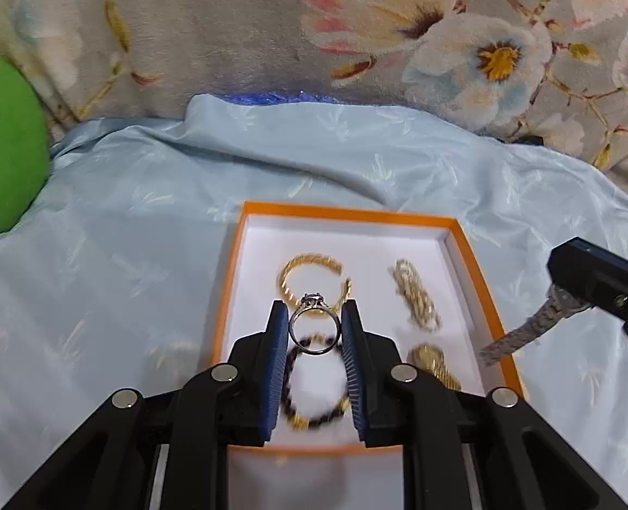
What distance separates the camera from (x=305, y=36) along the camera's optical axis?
0.318 m

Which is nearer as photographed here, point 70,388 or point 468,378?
point 70,388

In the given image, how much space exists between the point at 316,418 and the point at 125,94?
421mm

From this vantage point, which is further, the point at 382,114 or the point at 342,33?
the point at 382,114

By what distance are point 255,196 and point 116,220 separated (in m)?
0.144

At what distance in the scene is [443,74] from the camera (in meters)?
0.363

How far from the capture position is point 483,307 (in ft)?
0.826

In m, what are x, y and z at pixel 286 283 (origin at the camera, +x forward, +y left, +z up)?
(0.272, 0.022, -0.023)

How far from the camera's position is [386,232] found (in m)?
0.318

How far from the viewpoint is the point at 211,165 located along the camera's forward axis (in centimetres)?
34.0

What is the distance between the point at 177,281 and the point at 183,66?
0.259 m

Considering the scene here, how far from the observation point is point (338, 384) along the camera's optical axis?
21.8cm

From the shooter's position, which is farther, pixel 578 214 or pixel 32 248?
pixel 578 214

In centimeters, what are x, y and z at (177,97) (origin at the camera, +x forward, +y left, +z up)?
(35.9, 17.2, 19.3)

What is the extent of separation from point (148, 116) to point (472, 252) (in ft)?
1.364

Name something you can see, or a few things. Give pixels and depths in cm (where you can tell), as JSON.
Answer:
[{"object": "watch band", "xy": [522, 330]}, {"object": "gold bangle", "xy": [308, 259]}, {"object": "orange-rimmed white tray", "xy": [230, 284], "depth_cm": 23.8}, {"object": "dark beaded bracelet", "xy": [314, 422]}, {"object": "stone", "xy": [313, 300]}, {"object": "blue cloth", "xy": [95, 284], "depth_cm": 23.5}]

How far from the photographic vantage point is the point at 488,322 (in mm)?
241

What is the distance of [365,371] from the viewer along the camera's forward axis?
0.277 ft
